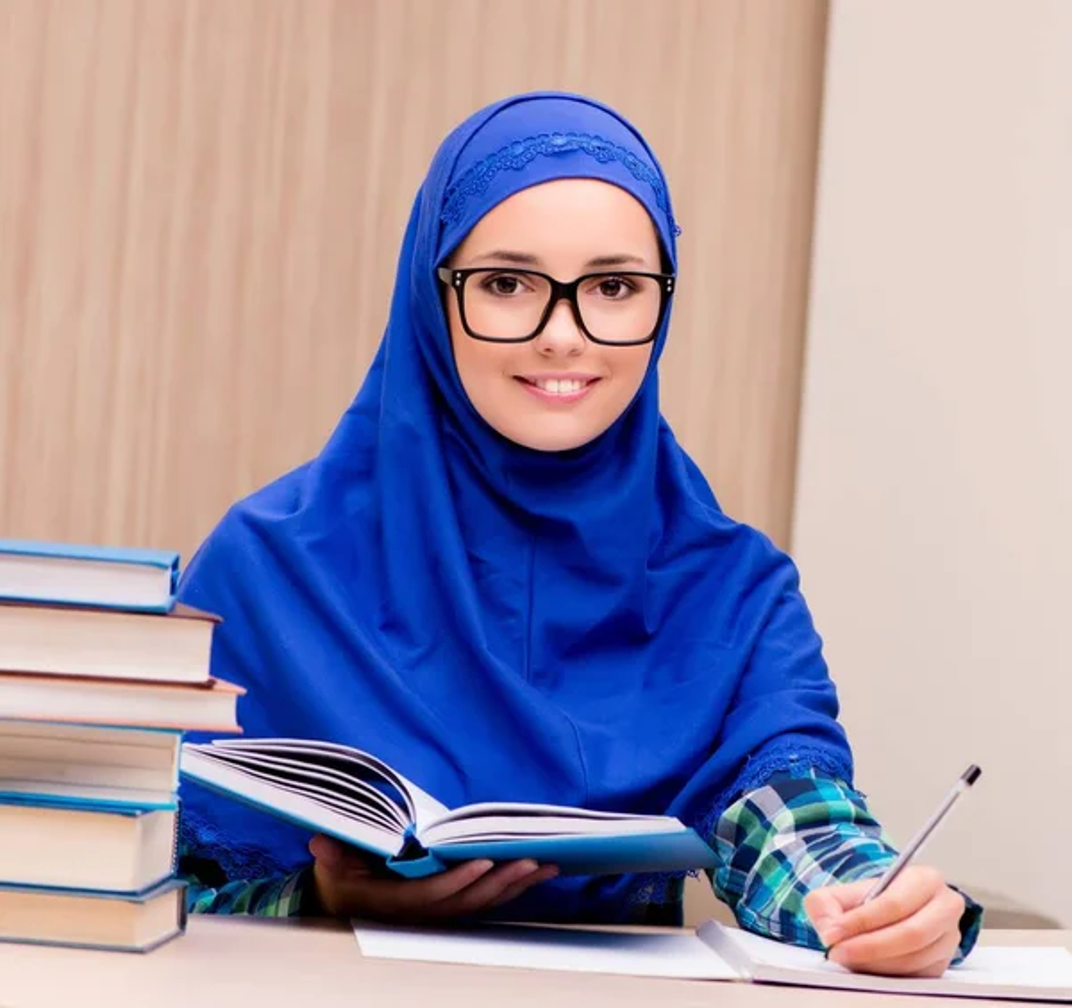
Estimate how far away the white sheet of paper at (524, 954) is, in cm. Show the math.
Edges: (358, 947), (718, 954)
Actual size ≈ 18.8 cm
Apparent size = √((718 − 358)² + (954 − 947)²) = 360 px
Focal length ≈ 4620 px
Distance = focal length × actual size ÷ apparent size = 4620 × 18.8 ÷ 360 = 241.3 cm
